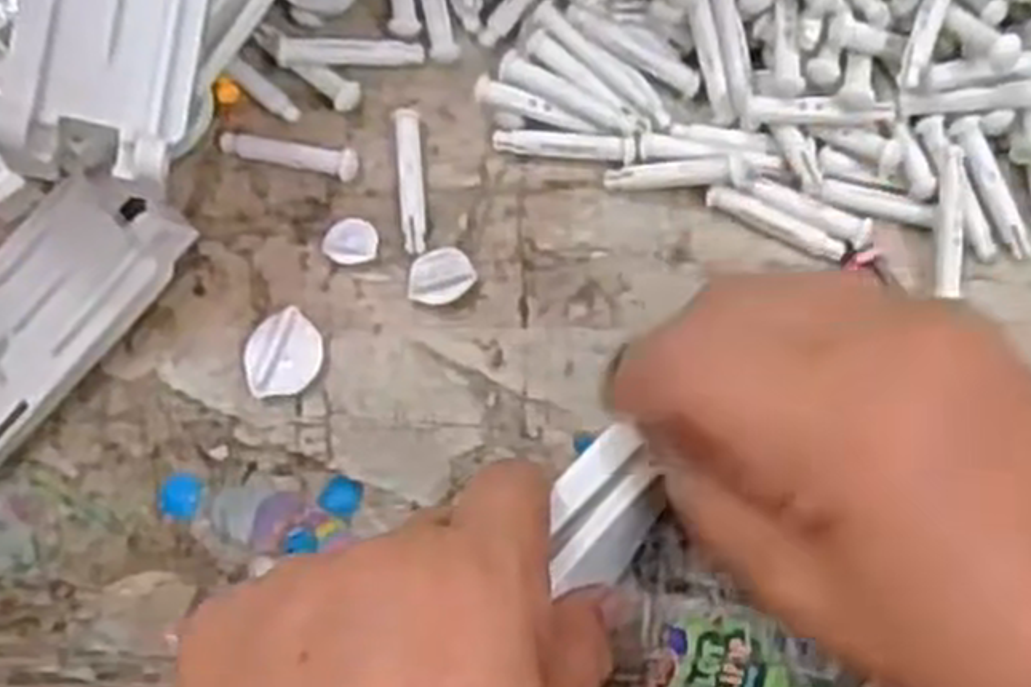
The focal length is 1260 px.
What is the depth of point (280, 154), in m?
0.346
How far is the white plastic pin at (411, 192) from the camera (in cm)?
34.7
